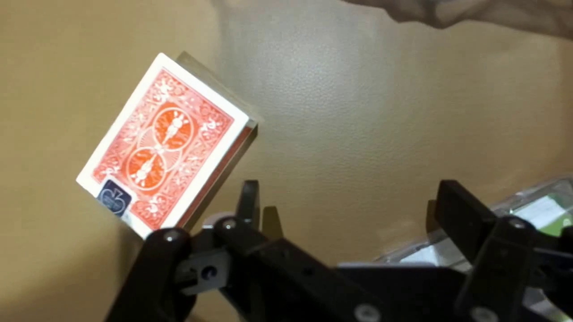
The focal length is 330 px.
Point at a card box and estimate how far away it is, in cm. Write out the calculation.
Location: (163, 143)
Endpoints: (120, 218), (216, 82)
Apparent span = sqrt((216 - 120)^2 + (218 - 82)^2) = 166 px
Physical span: about 10.0 cm
Depth = focal length * physical span / apparent span = 330 * 10.0 / 166 = 19.9 cm
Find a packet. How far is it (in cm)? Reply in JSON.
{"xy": [539, 213], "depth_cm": 17.3}
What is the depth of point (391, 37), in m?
0.191
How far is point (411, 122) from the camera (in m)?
0.187
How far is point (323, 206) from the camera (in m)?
0.195
